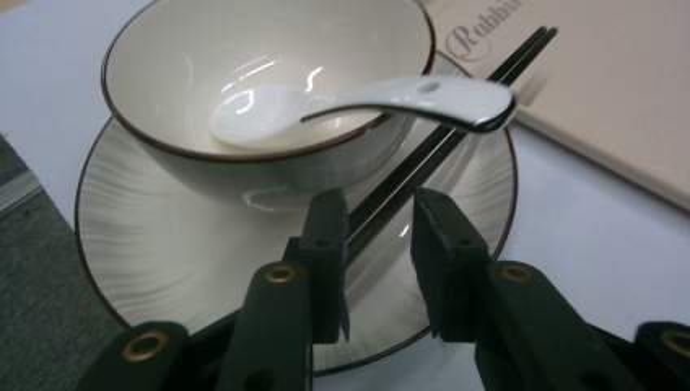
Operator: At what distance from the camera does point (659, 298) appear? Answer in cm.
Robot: 14.5 cm
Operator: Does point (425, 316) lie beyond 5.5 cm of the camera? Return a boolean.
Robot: true
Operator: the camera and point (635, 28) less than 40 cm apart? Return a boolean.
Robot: true
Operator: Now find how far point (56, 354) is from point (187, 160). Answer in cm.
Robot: 97.5 cm
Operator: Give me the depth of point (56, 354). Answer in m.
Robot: 0.779 m
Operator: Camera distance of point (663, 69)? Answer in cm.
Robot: 21.4 cm
